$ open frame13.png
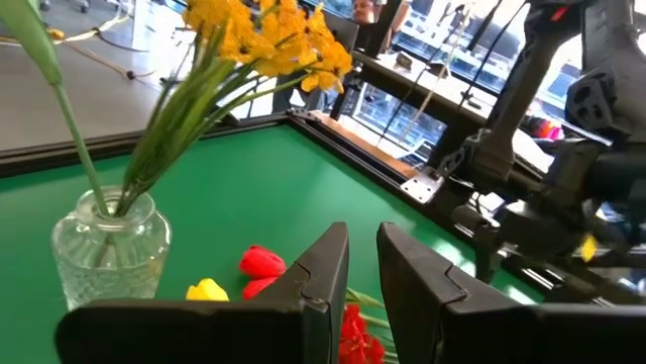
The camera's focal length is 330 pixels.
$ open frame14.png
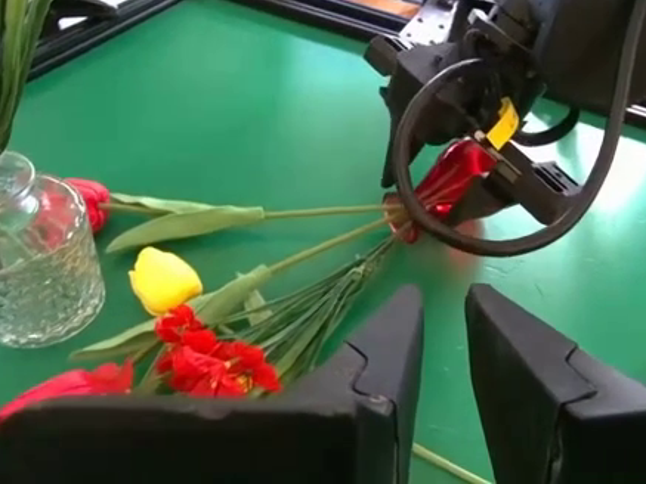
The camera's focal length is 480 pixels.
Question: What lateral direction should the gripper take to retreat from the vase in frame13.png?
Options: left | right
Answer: right

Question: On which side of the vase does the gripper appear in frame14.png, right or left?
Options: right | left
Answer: right

